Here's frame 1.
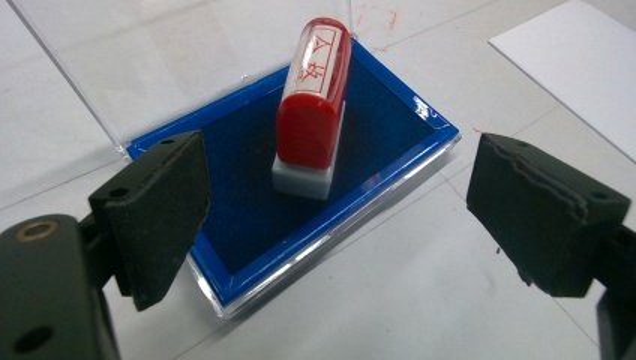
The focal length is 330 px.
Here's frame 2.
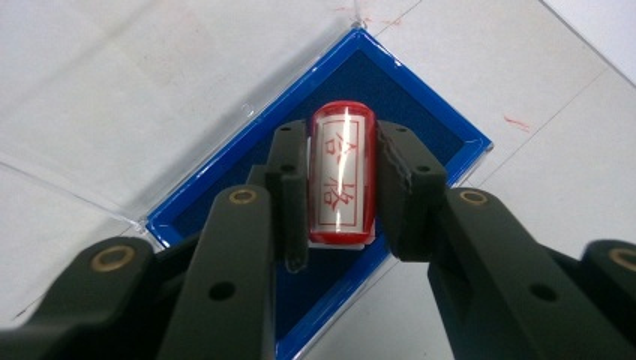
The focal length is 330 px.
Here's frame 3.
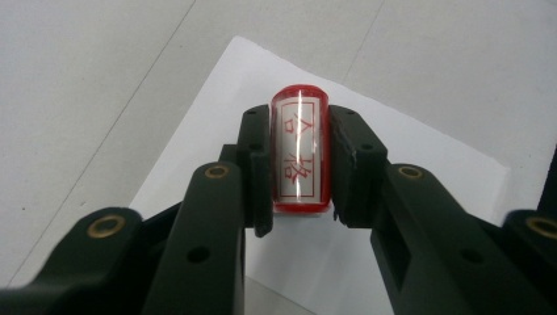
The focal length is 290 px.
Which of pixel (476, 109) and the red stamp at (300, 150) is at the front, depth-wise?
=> red stamp at (300, 150)
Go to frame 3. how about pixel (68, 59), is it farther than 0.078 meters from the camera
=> yes
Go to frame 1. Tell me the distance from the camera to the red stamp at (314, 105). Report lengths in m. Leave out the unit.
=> 0.099
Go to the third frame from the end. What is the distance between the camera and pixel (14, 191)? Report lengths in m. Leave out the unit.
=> 0.144
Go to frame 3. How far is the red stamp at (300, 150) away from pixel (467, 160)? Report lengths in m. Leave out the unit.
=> 0.091
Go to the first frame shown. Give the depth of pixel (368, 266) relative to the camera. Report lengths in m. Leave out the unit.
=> 0.142
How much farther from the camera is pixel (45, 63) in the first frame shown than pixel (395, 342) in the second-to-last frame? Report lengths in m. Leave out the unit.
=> 0.035
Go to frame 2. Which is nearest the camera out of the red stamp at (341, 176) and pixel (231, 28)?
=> red stamp at (341, 176)
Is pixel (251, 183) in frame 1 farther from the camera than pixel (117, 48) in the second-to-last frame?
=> no
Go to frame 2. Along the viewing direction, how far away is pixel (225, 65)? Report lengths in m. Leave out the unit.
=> 0.167
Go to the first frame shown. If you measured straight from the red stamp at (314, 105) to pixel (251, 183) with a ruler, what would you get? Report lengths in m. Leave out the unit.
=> 0.054
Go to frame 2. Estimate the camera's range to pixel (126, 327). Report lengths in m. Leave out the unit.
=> 0.052
